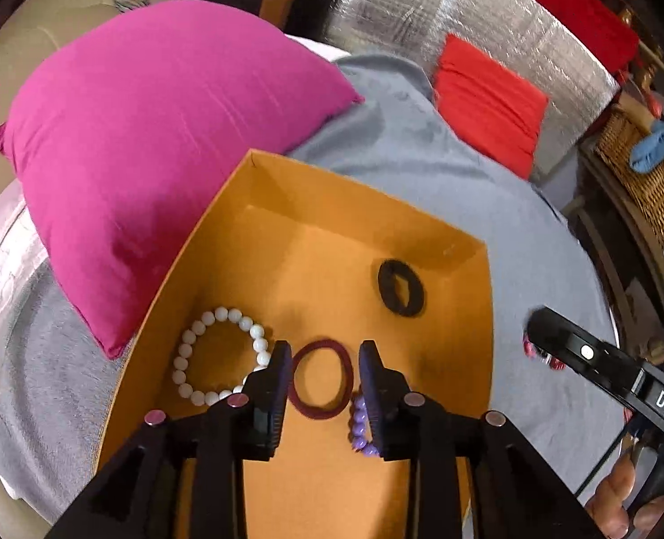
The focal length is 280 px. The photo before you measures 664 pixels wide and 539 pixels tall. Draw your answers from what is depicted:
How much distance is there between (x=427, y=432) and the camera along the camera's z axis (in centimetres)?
6.3

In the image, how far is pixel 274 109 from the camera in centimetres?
20.9

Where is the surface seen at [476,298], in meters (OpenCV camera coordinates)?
(0.113, 0.022, 0.192)

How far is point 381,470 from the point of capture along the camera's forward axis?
150 millimetres

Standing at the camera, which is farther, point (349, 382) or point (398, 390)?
point (349, 382)

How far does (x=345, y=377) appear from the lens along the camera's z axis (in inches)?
6.89

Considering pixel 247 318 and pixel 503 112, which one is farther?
pixel 503 112

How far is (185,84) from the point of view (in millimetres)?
152

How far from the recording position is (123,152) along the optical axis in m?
0.123

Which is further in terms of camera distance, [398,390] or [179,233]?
[179,233]

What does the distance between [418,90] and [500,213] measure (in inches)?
12.53

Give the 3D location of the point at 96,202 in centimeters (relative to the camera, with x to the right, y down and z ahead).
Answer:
(-13.8, -4.1, 11.4)

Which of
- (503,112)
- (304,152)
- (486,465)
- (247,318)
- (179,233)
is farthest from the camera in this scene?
(503,112)

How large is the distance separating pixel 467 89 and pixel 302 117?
0.668m

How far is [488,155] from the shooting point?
631mm

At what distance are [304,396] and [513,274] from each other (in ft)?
1.021

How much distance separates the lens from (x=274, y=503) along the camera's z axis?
0.397 feet

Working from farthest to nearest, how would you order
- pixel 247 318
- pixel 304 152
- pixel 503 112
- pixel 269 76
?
1. pixel 503 112
2. pixel 304 152
3. pixel 269 76
4. pixel 247 318

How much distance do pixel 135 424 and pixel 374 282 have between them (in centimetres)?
19.9

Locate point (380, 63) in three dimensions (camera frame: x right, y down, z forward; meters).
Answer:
(0.100, -0.411, 0.427)

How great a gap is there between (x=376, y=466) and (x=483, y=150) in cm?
77.0

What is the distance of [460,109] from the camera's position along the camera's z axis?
23.89 inches
